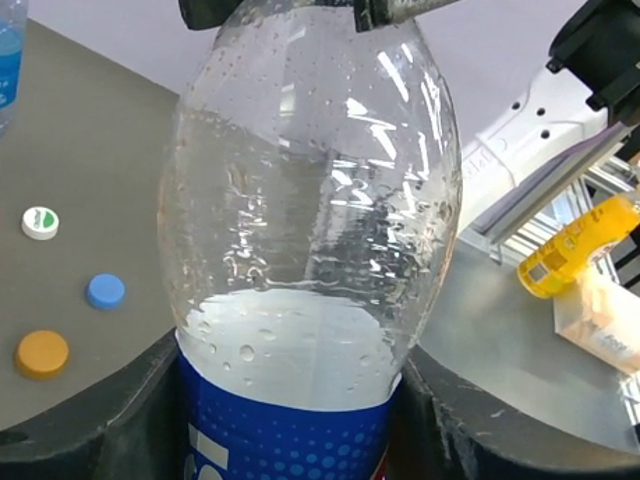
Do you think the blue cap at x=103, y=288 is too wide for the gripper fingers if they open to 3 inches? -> no
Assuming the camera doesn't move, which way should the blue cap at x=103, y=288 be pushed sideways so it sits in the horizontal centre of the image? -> right
